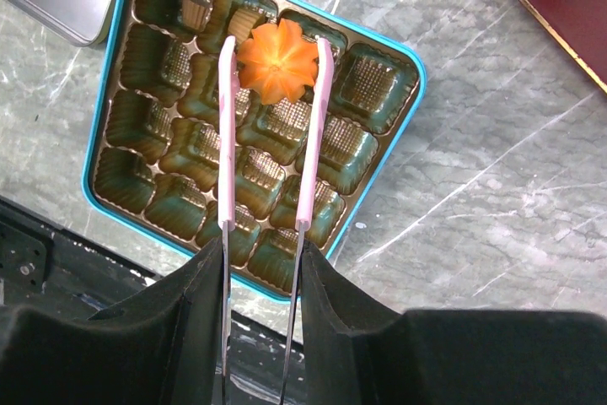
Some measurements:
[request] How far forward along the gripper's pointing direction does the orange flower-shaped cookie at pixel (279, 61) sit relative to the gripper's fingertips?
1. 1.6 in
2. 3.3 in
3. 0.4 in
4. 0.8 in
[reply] 2
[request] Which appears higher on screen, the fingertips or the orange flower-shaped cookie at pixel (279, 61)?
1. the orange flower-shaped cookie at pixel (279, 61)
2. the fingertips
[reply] 1
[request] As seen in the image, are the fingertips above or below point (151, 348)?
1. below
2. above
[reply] 2
